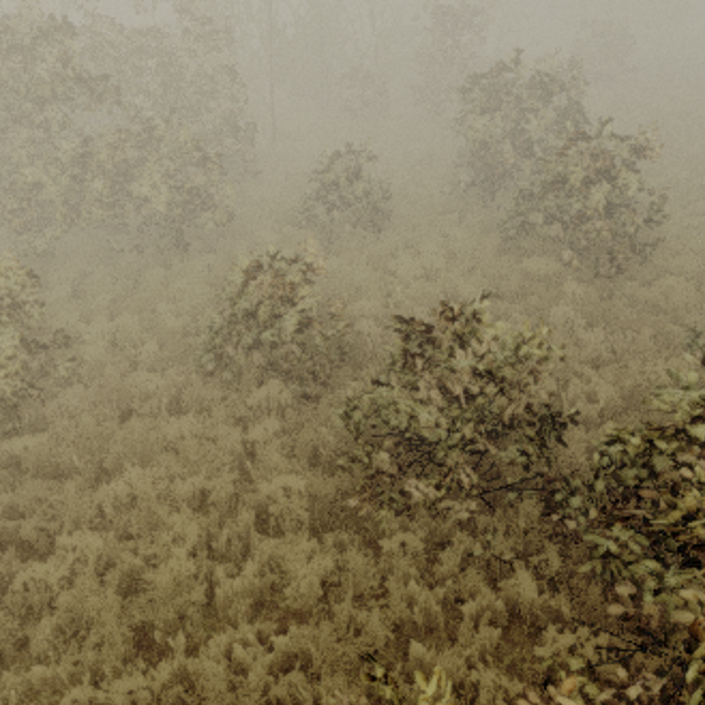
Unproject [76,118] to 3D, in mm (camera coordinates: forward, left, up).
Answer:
(16809, 7196, 6092)

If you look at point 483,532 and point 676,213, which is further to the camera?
point 676,213

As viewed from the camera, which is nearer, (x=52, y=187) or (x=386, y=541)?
(x=386, y=541)

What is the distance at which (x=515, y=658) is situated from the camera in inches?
261

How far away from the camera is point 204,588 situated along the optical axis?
695cm

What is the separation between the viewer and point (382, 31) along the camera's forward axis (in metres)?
26.2

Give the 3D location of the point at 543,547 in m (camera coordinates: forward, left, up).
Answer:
(7.73, -2.00, -2.01)

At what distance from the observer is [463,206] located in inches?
647

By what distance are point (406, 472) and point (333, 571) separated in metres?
1.24

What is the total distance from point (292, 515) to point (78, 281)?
896cm

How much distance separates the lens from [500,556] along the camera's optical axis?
7.49 m

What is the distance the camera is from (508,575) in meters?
7.29

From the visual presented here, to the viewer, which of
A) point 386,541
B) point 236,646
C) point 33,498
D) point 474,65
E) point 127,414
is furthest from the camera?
point 474,65

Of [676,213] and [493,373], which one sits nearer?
[493,373]

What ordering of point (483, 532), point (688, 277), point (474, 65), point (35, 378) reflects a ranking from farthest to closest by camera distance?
point (474, 65)
point (688, 277)
point (35, 378)
point (483, 532)

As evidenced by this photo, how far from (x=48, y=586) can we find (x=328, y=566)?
2.96m

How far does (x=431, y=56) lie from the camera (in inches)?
987

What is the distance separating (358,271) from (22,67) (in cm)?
772

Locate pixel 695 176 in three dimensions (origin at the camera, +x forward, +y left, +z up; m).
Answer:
(18.01, -8.92, 4.68)

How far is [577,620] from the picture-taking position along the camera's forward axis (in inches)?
249

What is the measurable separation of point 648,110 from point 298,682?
27.0m

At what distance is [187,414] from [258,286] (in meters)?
2.05

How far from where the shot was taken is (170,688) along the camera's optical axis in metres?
6.02
